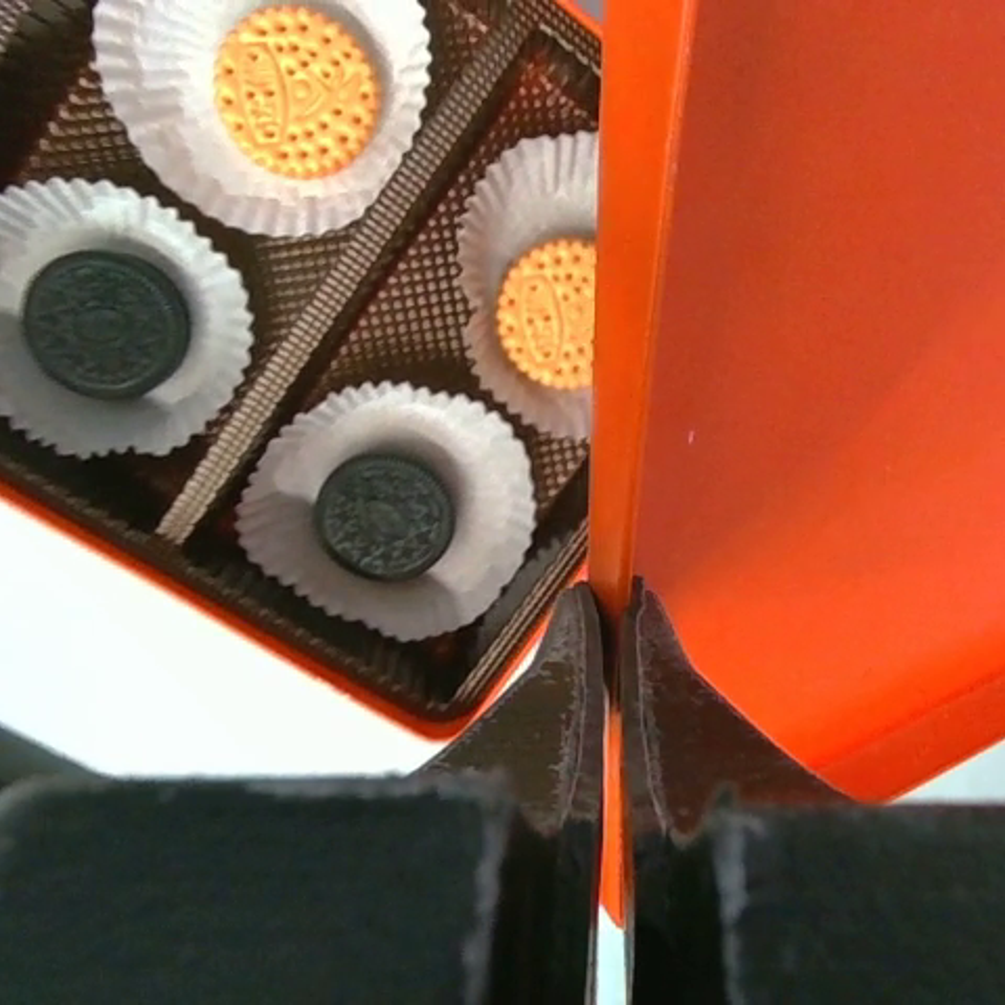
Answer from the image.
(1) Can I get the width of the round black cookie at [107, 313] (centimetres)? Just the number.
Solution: 4.8
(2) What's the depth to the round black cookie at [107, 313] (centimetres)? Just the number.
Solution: 27.4
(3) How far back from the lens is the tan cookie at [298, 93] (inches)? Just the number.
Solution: 10.6
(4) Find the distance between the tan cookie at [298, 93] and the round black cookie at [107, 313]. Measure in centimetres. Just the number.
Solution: 8.9
